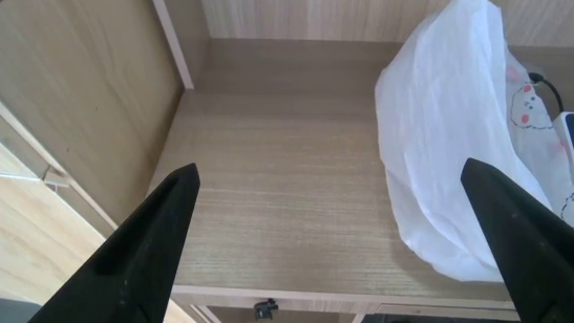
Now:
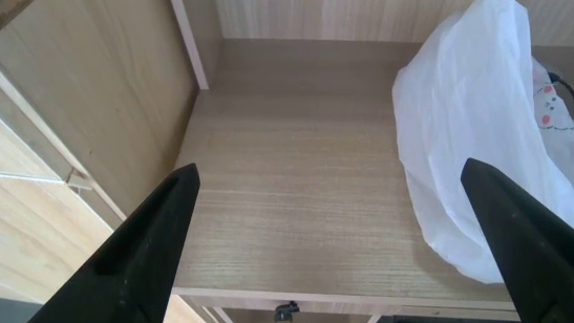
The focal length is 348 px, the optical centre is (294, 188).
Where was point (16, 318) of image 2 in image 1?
[11, 317]
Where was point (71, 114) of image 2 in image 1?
[47, 112]
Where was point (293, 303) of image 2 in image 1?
[271, 301]
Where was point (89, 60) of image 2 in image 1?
[66, 58]
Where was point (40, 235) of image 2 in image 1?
[23, 233]
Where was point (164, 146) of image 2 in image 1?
[147, 144]
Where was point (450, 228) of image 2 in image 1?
[425, 226]
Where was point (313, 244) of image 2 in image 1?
[291, 242]
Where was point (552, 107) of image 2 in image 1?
[531, 106]
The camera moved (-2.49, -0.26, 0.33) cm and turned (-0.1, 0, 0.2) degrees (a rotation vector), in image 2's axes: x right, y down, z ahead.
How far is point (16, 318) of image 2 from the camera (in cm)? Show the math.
In image 1: (11, 317)
Lens distortion: small
Without the rotation = (11, 317) rotated by (0.1, 0, -0.2) degrees = (12, 317)
Disparity in x = 12 - 16 = -4 px, too small to triangulate
Depth ≈ 105.3 cm
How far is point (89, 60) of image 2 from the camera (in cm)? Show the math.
In image 1: (66, 58)
Lens distortion: small
Without the rotation = (66, 58) rotated by (0.1, 0, -0.2) degrees = (65, 58)
Disparity in x = 65 - 89 = -24 px
Pixels from centre = 65 - 294 = -229 px
Depth = (focal length · move right - pixels from centre · move ahead) / disparity = (348 · (-2.49) - (-229) · 0.33) / (-24) = (-866.52 - (-75.57)) / (-24) = -790.95 / (-24) = 33.0 cm
